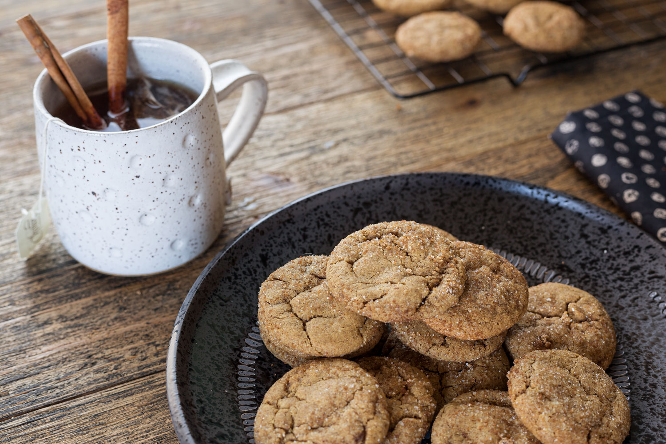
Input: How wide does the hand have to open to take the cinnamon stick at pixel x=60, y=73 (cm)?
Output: 1.0 centimetres
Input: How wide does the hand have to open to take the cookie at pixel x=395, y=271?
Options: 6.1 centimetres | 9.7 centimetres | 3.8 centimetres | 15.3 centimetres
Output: 6.1 centimetres
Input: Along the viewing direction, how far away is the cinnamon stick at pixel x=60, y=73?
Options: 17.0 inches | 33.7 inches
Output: 17.0 inches
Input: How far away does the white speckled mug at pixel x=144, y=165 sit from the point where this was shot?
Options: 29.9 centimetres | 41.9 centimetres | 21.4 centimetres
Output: 41.9 centimetres
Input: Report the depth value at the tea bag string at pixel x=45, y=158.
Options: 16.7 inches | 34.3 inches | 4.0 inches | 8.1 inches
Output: 16.7 inches
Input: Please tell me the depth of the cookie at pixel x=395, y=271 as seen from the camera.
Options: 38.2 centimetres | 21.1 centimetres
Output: 38.2 centimetres
